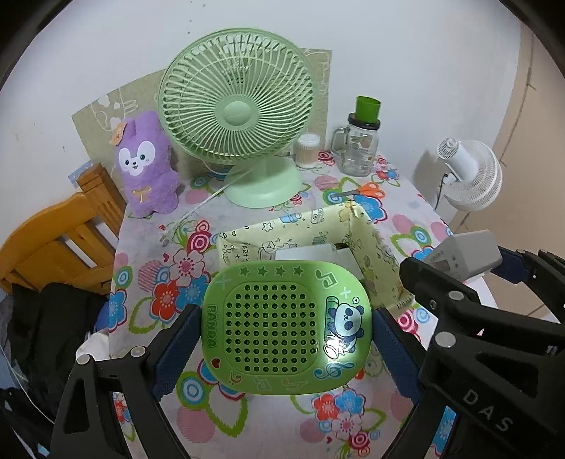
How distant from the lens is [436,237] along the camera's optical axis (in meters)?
0.365

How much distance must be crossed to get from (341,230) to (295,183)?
0.183 metres

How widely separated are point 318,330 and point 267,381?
0.120 ft

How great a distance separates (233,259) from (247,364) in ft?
0.624

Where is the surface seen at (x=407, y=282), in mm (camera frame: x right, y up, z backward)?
(69, -28, -103)

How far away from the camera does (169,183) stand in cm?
39.6

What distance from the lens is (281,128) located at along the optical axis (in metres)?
0.269

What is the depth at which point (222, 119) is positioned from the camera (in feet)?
0.780

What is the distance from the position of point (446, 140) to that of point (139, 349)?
2.775ft

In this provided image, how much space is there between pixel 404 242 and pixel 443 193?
0.488 meters

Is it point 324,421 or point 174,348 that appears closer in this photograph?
point 174,348

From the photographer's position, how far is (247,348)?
9.5cm

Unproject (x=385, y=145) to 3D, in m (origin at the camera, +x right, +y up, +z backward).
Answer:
(0.330, 0.279, -0.615)

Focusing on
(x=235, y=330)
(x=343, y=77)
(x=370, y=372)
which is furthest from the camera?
(x=343, y=77)

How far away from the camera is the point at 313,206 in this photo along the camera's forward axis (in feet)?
1.382

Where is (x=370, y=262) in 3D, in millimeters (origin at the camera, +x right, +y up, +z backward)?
(116, -42, -268)

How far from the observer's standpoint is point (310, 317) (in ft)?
0.332

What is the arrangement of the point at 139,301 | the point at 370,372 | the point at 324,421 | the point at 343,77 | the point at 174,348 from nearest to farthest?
the point at 174,348 < the point at 324,421 < the point at 370,372 < the point at 139,301 < the point at 343,77

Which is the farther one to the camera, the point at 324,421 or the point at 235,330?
the point at 324,421

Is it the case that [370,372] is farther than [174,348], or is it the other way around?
[370,372]

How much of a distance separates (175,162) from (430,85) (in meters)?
0.787

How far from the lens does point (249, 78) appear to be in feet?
0.676

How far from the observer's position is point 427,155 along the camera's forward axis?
2.299 feet
